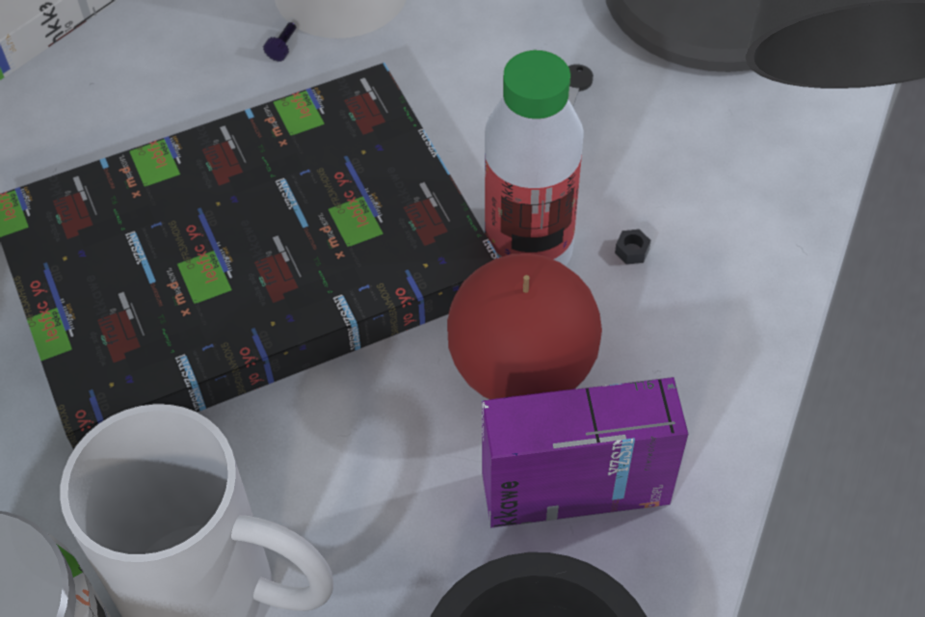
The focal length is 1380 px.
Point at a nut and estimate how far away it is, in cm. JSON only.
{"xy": [632, 239], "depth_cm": 72.0}
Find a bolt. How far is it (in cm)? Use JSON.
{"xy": [278, 43], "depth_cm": 78.8}
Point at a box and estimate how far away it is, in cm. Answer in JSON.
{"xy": [581, 451], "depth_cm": 58.3}
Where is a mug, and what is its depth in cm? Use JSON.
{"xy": [164, 502], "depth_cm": 60.8}
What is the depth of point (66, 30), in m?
0.809
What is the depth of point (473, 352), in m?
0.629
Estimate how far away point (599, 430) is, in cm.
58.3
